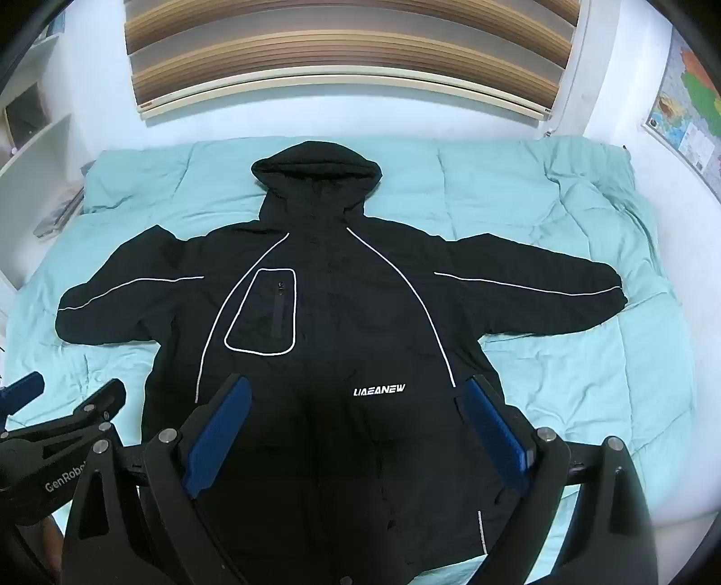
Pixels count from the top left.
Along the optical axis, pixel [192, 121] is offset behind pixel [278, 358] by 25.1 cm.
The camera sees pixel [285, 227] at a depth of 53.5 cm.
Along the camera's viewing axis, pixel [545, 438] is 6.4 cm out.
The depth of pixel [577, 254] is 49.5 cm.
Pixel [405, 120] sits 73.7 cm from the camera.
